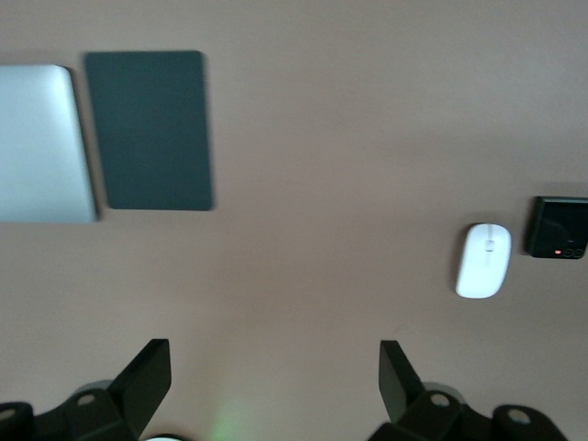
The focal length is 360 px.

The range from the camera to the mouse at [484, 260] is 0.478 m.
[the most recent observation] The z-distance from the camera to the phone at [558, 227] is 0.468 m.
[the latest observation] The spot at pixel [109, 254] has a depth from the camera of 0.537 m.
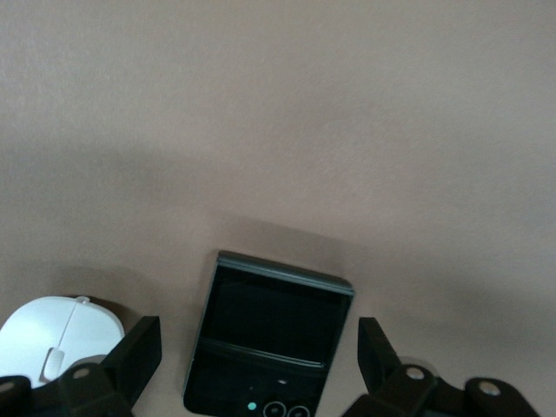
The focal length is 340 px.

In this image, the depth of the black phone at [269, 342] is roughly 0.166 m.
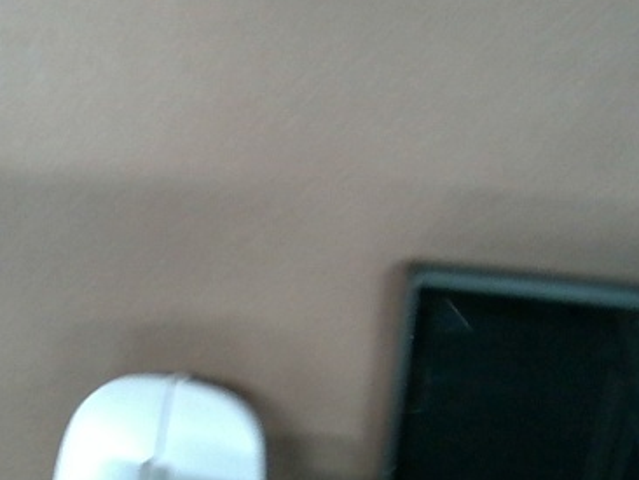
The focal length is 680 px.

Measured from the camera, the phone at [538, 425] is 0.171 m away.
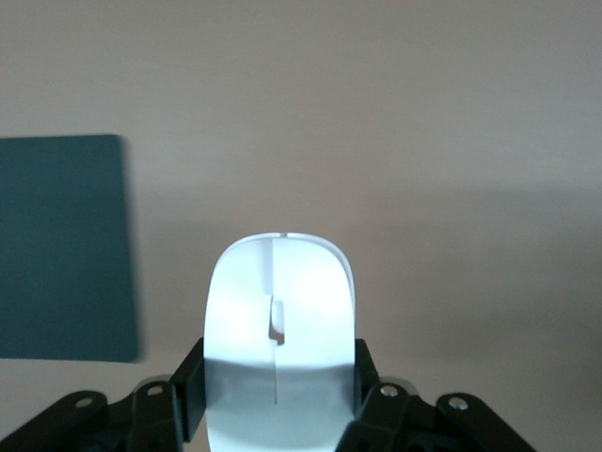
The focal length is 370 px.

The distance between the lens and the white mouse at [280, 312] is 0.130 m.
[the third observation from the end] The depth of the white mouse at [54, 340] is 0.149 m.
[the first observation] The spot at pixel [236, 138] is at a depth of 0.470 m.
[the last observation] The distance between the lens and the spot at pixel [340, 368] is 0.131 m.
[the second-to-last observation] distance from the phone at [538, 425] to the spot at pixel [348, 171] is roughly 0.079 m
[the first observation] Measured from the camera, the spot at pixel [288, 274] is 0.528 m away.
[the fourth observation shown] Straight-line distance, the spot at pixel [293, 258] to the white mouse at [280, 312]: 0.020 m.
